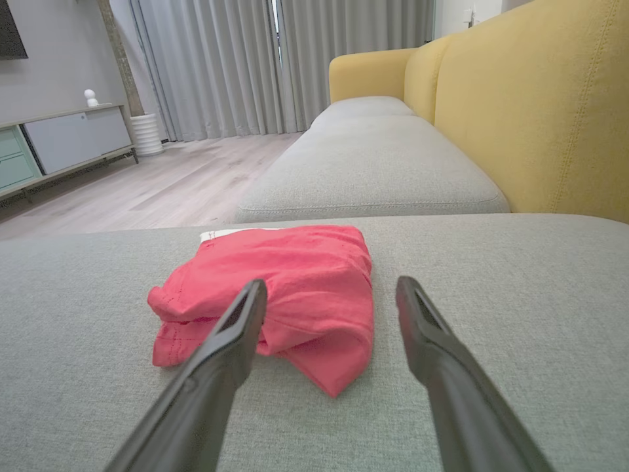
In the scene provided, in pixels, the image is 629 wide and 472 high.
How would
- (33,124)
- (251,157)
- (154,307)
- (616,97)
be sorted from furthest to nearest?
(251,157) → (33,124) → (616,97) → (154,307)

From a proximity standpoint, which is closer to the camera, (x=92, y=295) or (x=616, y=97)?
(x=92, y=295)

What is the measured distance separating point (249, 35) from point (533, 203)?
11.735 ft

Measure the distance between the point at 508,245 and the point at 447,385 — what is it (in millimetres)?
327

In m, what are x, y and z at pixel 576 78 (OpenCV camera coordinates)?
(0.386, -0.232, 0.466)

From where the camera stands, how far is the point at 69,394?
0.215 metres

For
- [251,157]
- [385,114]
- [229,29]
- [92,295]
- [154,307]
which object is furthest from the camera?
[229,29]

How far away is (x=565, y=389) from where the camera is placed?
0.588 ft

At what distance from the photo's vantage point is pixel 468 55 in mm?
998

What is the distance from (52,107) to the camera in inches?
100.21

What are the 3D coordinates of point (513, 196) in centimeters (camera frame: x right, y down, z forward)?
(39.0, -7.8, 62.4)

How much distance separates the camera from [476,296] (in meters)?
0.261

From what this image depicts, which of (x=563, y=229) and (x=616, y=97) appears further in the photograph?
(x=616, y=97)

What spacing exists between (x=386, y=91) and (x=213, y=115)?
208.2 centimetres

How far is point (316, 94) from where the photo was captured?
353.3cm

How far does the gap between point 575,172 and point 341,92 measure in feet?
8.017

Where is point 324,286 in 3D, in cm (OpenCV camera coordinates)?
(0.7, 3.2, 20.5)

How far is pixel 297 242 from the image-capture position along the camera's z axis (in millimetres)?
273

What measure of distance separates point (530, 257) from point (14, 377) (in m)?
0.456

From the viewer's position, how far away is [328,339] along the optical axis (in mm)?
191

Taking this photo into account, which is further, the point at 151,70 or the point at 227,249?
the point at 151,70

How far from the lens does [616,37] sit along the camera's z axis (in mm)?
421

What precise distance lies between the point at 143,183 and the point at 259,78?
1.879 meters
